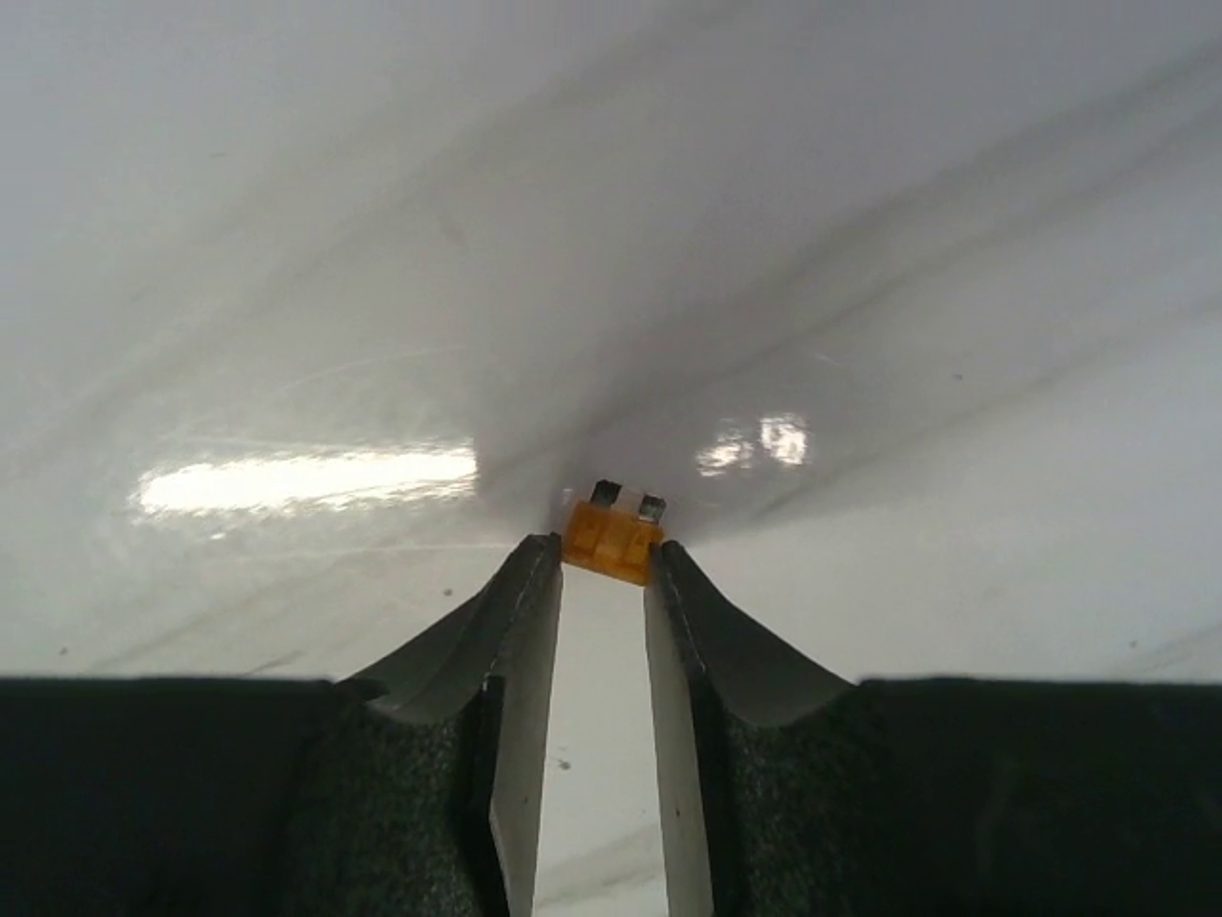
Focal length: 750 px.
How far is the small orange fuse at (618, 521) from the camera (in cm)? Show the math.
Actual size ≈ 1.7 cm
Endpoints: (601, 572), (629, 491)
Size in the image = sqrt((629 - 601)^2 + (572 - 491)^2) = 86 px
Distance from the camera = focal length * actual size / size in the image = 750 * 1.7 / 86 = 14.8 cm
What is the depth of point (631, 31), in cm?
11.0
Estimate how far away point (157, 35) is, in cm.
10.9
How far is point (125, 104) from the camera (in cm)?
11.3
